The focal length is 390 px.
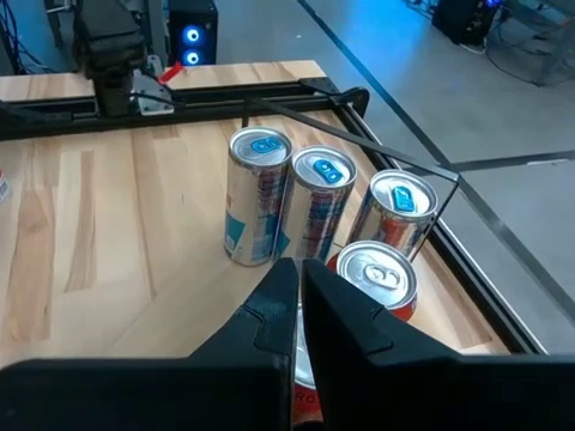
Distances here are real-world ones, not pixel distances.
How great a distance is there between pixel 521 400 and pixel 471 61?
358.8 centimetres

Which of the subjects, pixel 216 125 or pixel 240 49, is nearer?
pixel 216 125

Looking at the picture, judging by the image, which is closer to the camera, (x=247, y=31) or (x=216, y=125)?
(x=216, y=125)

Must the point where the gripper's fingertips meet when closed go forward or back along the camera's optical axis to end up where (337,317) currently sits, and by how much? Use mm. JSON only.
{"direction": "back", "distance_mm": 38}

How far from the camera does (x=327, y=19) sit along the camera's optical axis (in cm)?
335.4

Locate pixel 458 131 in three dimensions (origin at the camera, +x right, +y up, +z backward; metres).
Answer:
(1.023, 0.508, -2.378)

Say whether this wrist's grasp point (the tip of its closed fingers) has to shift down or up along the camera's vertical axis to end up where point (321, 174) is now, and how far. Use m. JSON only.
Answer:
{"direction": "up", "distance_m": 0.050}

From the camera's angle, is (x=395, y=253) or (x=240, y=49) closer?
(x=395, y=253)

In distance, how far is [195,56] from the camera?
2000 mm

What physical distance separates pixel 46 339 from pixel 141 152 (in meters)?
0.29

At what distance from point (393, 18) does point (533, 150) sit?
1923mm

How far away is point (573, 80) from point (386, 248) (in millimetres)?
3667

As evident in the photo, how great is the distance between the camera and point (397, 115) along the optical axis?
2429 millimetres

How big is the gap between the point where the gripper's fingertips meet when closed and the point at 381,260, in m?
0.17

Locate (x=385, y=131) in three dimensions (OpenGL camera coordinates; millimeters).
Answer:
(563, 491, -2283)

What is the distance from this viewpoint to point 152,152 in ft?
1.85

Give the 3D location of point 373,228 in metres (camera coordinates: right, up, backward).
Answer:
(0.067, -0.010, -0.309)

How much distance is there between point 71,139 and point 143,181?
145mm

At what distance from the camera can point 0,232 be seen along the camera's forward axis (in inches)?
16.96

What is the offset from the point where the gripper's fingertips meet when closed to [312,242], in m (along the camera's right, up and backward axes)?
(0.016, -0.006, -0.229)

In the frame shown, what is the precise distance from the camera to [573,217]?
1962 mm

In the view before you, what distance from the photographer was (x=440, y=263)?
492 millimetres

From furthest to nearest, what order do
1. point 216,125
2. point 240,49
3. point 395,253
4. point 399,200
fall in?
1. point 240,49
2. point 216,125
3. point 399,200
4. point 395,253

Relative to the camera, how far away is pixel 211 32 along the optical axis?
1937 millimetres

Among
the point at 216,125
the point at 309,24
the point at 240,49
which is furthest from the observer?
the point at 309,24

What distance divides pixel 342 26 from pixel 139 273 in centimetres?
336.8

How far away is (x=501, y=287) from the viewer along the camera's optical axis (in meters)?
1.59
